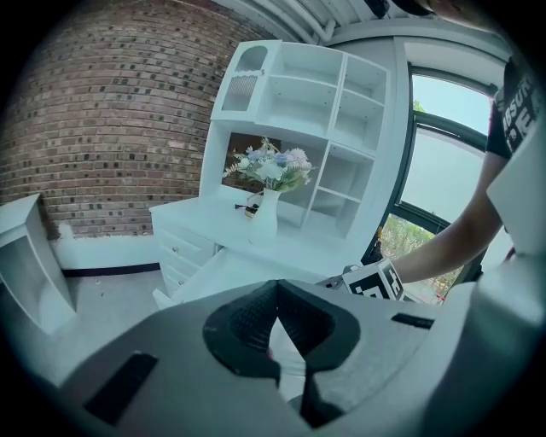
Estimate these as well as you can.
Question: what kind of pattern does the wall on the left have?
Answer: reddish-brown brick with scattered darker bricks

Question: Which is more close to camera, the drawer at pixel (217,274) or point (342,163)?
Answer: The drawer at pixel (217,274)

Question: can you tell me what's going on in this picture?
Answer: a gripper camera looks at a white desk with a hutch and a vase of flowers on it, with a person's arm reaching in from the right.

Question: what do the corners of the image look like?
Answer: dark, with heavy vignetting

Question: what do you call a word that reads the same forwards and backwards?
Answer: it's called a palindrome, like "level".

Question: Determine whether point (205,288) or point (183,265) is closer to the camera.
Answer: Point (205,288)

